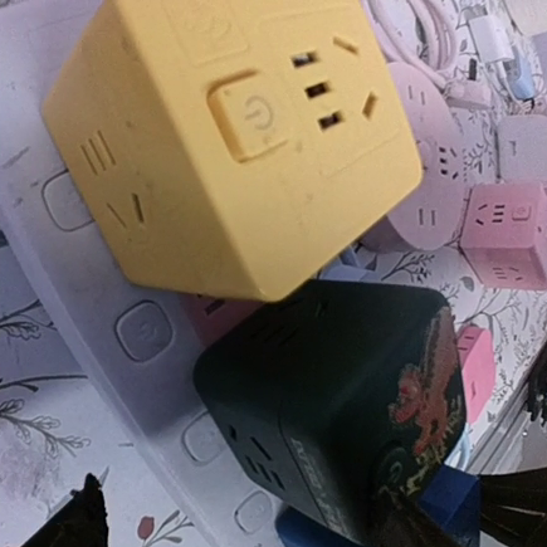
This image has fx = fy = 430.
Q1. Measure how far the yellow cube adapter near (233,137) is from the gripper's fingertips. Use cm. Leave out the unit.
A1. 8

